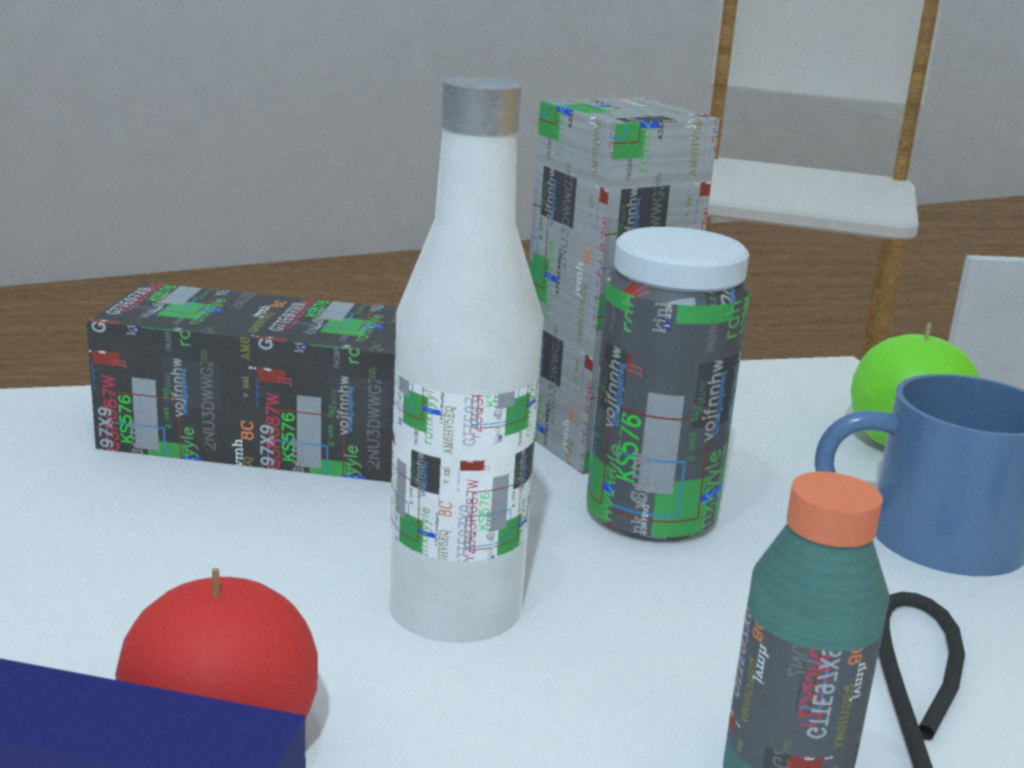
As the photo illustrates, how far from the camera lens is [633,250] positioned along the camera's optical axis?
57.2cm

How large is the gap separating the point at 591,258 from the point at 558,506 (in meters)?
0.132

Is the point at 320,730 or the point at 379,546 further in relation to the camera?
the point at 379,546

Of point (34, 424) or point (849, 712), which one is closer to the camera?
point (849, 712)

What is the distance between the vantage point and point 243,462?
0.665 meters

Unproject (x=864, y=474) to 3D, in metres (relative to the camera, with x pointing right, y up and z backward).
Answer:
(0.203, -0.052, -0.706)

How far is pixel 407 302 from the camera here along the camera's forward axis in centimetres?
48.6

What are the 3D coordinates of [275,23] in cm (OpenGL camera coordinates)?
(-58.4, 89.0, -302.3)

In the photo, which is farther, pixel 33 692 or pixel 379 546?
pixel 379 546

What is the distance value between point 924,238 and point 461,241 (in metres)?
3.721

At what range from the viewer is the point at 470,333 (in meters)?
0.472

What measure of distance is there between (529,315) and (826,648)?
0.555 feet

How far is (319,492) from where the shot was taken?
644 millimetres

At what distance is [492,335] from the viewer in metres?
0.474

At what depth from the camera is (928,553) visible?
1.992 ft

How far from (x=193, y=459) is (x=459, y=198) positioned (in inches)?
10.91

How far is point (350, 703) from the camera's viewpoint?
481mm
